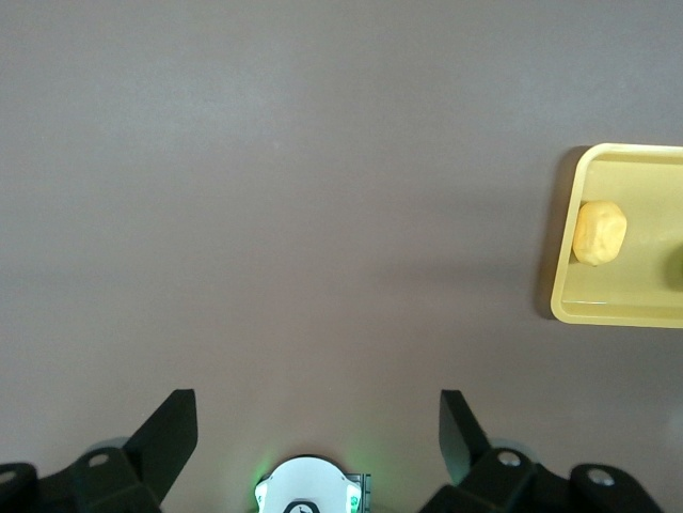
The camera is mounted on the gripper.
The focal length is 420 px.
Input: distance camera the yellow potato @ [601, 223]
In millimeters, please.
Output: Roughly 563 mm.
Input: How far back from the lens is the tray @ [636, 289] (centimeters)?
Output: 62.4 cm or so.
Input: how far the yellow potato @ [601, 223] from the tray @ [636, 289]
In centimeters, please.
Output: It comes to 14.5 cm.
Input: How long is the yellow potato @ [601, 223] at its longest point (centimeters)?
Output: It's about 9.0 cm long.
